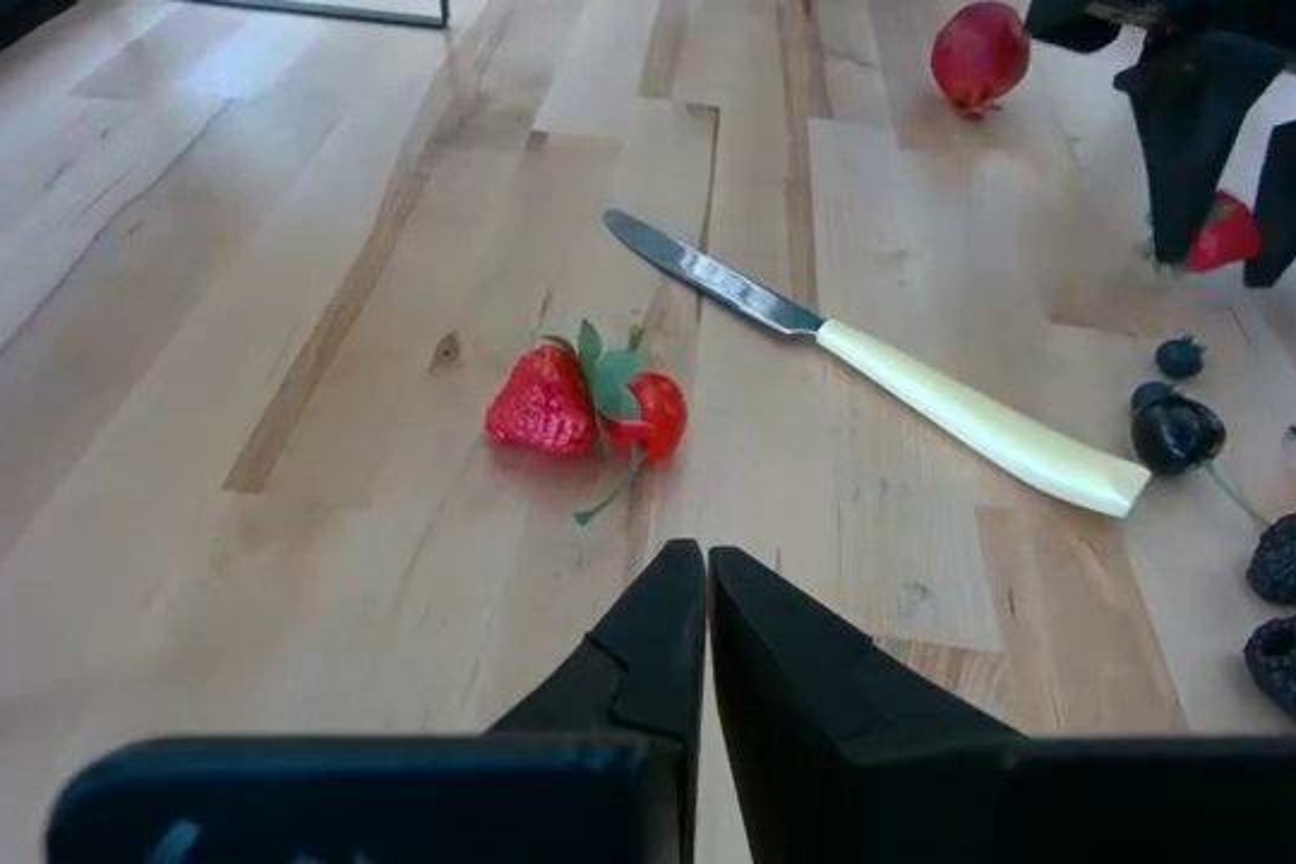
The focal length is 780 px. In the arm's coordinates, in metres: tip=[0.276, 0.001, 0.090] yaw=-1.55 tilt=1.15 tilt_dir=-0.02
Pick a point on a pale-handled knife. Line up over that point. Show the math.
Pale-handled knife: at (879, 361)
Going straight down, the gripper lands at: (652, 810)
Offset right in the picture ≈ 0.077 m
Offset up in the picture ≈ 0.139 m
Picture right, in the arm's axes = (cos(yaw), sin(yaw)) = (cos(-1.55), sin(-1.55)) = (0.021, -1.000)
Picture up, in the arm's axes = (-sin(yaw), cos(yaw)) = (1.000, 0.021)
Move = offset right × picture right + offset up × picture up = 0.077 × (0.021, -1.000) + 0.139 × (1.000, 0.021) = (0.141, -0.074) m
Target = tip + move = (0.276, 0.001) + (0.141, -0.074) = (0.417, -0.073) m
Distance to move = √(0.141² + (-0.074)²) = 0.159 m
Already lined up (within 0.02 m)? 0.159 ≥ 0.02, so no
